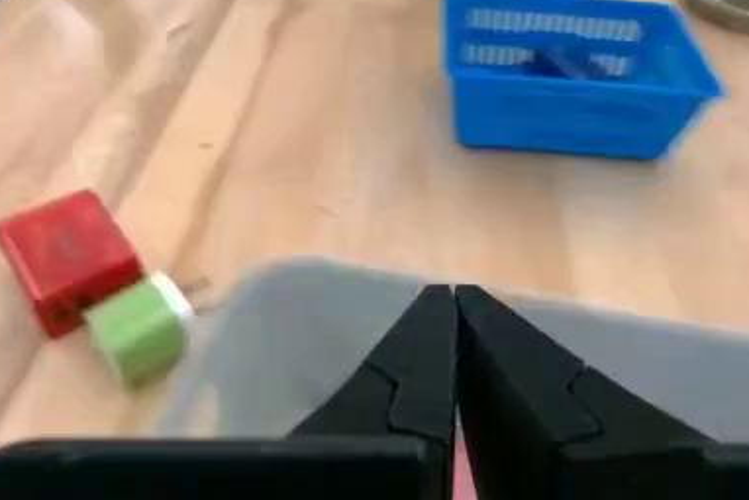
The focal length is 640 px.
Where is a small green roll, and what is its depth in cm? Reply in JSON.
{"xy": [140, 318], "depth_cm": 24.4}
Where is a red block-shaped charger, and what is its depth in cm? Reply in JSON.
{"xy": [65, 246], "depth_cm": 27.3}
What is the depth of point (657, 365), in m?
0.20
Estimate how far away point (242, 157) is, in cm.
36.4
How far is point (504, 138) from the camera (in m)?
0.37
